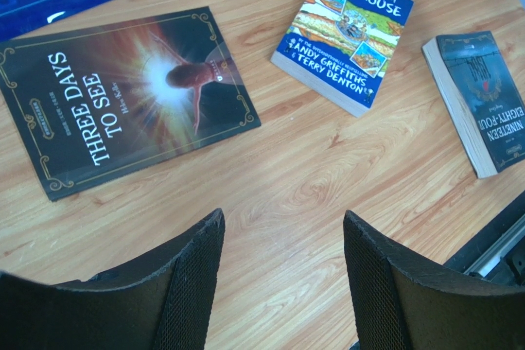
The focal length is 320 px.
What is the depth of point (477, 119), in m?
0.441
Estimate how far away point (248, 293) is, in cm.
31.4
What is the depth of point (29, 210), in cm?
26.9
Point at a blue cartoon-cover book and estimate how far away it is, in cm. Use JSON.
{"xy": [340, 40], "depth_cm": 38.8}
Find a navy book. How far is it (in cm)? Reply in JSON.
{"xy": [488, 112], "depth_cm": 45.6}
